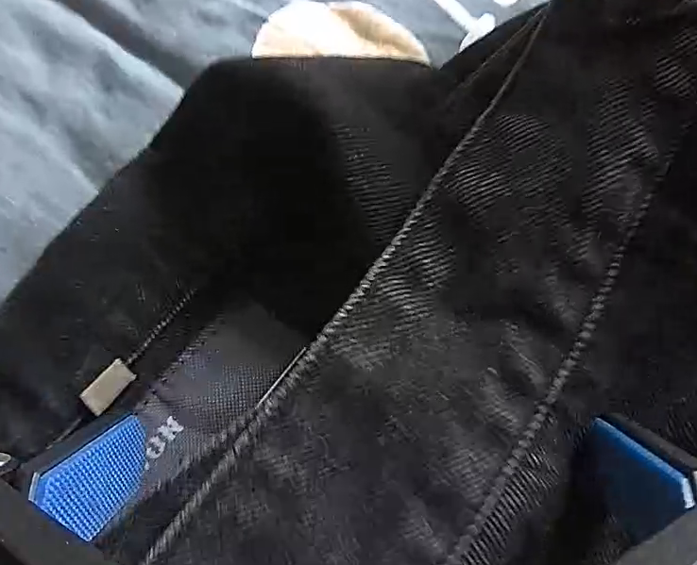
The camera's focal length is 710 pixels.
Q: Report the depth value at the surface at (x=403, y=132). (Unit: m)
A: 0.155 meters
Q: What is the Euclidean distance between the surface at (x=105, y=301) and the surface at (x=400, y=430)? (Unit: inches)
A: 3.1 inches
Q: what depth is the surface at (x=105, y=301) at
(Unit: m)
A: 0.162 meters
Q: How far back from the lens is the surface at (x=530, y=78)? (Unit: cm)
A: 14.4 centimeters
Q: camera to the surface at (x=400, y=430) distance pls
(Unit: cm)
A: 12.6 centimeters
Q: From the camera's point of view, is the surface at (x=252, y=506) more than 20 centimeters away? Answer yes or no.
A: No
